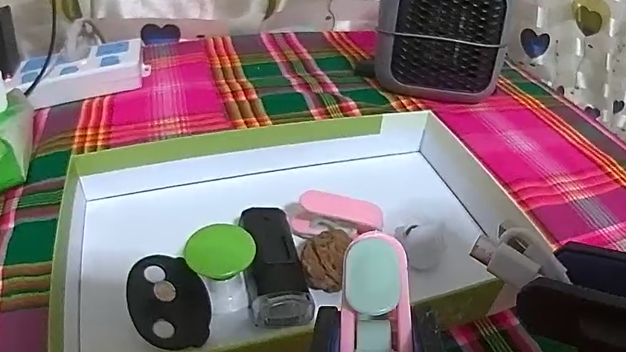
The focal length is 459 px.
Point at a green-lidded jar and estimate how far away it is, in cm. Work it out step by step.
Pixel: (220, 252)
Edge pixels: (205, 226), (247, 300)
Apparent size = sqrt((247 - 205)^2 + (300 - 226)^2) = 85 px
Physical size ≈ 4.0 cm
Depth = focal length * physical size / apparent size = 459 * 4.0 / 85 = 21.6 cm
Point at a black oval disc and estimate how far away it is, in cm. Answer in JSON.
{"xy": [168, 302], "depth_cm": 18.3}
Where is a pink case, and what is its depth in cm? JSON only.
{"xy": [341, 211], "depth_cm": 24.3}
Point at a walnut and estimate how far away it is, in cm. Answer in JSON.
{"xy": [324, 261], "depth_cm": 21.4}
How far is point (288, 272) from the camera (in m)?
0.209
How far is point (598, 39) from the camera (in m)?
0.659
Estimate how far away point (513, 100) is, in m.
0.453
